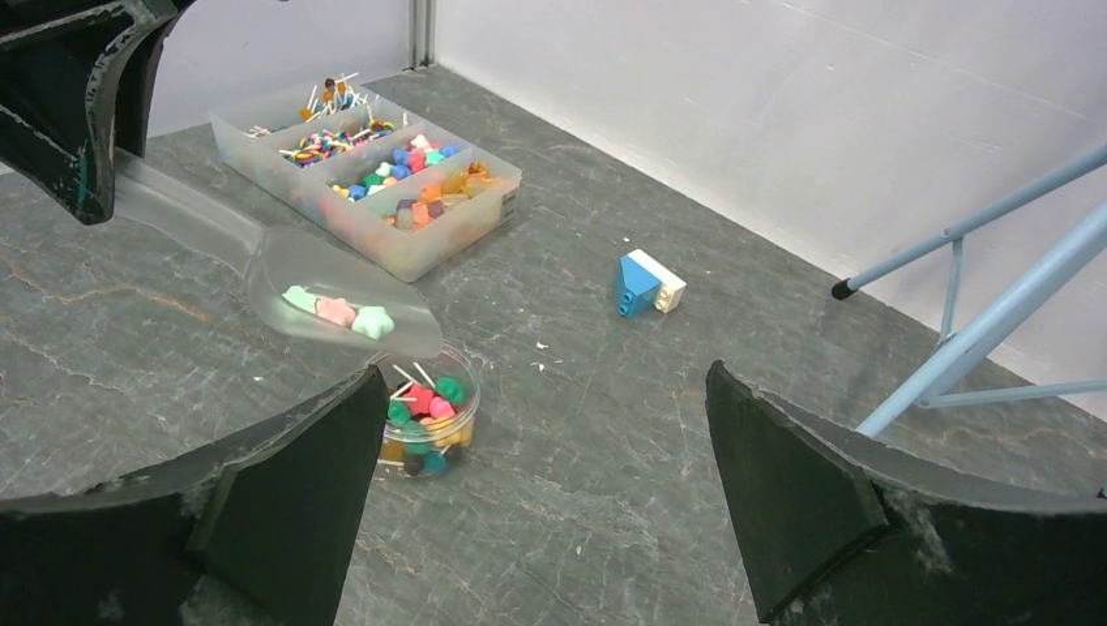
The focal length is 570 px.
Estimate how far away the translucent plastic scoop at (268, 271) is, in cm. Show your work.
Real size ≈ 4.6 cm
Opposite edges: (252, 308), (289, 229)
Size in the image = √((289 - 252)² + (308 - 229)²) = 87 px
Depth = focal length · real size / size in the image = 570 · 4.6 / 87 = 30.1 cm
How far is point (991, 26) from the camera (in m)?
0.508
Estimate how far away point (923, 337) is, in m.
0.610
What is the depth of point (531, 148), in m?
0.755
